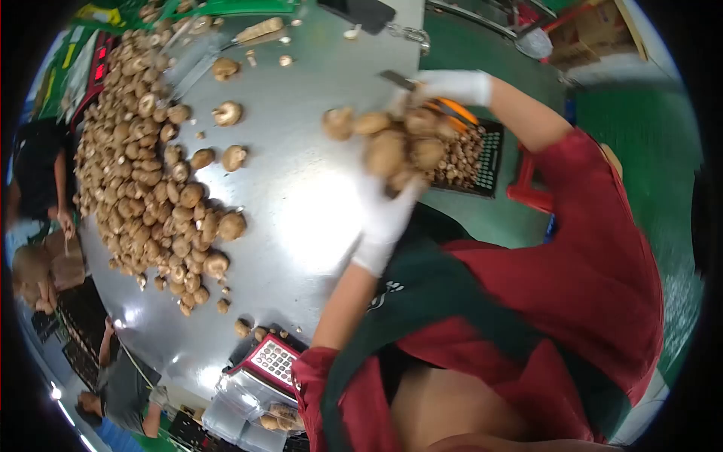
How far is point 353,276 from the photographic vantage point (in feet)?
1.044

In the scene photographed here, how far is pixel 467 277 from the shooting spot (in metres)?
0.204

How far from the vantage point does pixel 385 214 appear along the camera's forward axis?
11.98 inches

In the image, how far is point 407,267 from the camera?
313 millimetres

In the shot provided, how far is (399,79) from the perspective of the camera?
0.843 ft

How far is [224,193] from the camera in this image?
386mm

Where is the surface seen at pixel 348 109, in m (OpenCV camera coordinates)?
(-0.013, -0.159, 0.305)

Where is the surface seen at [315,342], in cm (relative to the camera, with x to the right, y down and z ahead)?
(-6.2, 17.7, 30.3)

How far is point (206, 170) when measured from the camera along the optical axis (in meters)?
0.378

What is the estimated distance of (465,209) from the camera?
124.3cm

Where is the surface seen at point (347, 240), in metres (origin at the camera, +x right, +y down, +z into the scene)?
(-0.018, 0.032, 0.400)

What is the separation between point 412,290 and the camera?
275 millimetres
